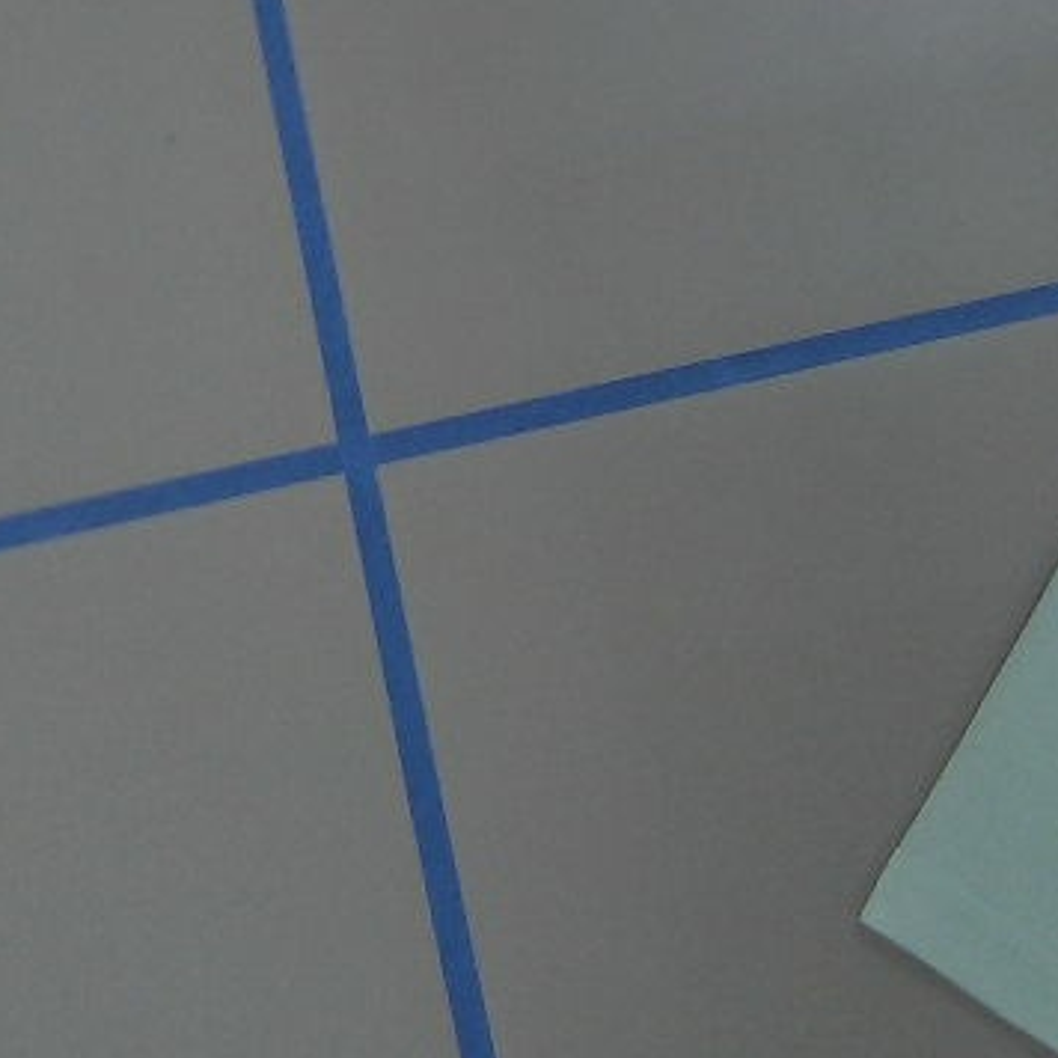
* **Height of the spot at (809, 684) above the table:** 0.0 inches.
